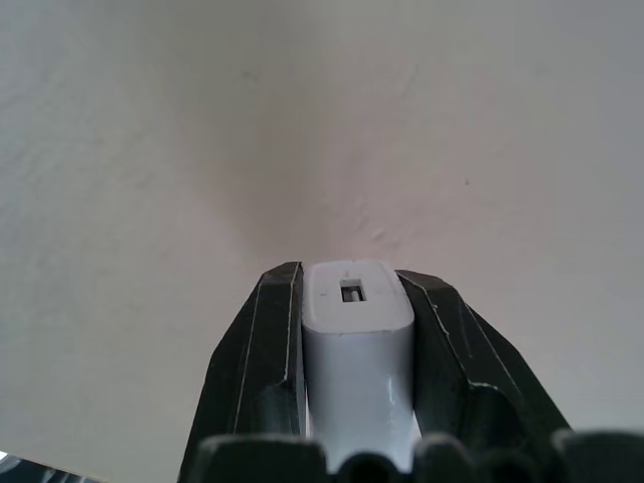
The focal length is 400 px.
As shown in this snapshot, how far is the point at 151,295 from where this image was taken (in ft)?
0.461

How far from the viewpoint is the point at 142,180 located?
127mm

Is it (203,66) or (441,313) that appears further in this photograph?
(203,66)

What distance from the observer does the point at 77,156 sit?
122 mm

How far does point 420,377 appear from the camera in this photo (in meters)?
0.076

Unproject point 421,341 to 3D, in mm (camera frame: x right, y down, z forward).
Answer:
(20, 19, 76)

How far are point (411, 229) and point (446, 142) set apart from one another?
32 millimetres

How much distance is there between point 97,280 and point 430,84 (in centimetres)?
13.0

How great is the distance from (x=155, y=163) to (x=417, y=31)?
91 millimetres

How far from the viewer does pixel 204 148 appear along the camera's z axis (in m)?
0.125

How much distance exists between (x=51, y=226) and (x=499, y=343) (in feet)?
0.443

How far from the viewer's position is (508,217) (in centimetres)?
14.6

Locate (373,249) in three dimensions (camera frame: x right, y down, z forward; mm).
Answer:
(21, 3, 143)

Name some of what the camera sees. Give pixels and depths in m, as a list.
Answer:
- white charger (356, 346): 0.074 m

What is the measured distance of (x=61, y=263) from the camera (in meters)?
0.133

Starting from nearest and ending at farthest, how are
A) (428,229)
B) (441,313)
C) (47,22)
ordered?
(441,313) → (47,22) → (428,229)

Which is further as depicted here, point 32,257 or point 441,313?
point 32,257

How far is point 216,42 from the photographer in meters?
0.115
